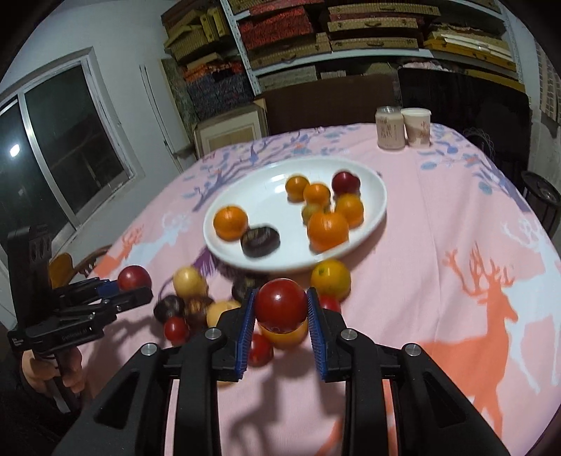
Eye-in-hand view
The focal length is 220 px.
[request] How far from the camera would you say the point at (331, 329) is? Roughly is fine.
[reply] Depth: 8 centimeters.
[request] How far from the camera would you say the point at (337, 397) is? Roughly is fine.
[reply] Depth: 13 centimeters.
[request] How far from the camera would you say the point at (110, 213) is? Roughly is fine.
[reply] Depth: 105 centimeters.
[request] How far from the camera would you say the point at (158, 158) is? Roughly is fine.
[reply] Depth: 132 centimeters.
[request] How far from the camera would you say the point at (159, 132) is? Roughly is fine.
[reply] Depth: 127 centimeters.
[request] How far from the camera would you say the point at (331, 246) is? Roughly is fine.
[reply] Depth: 22 centimeters.
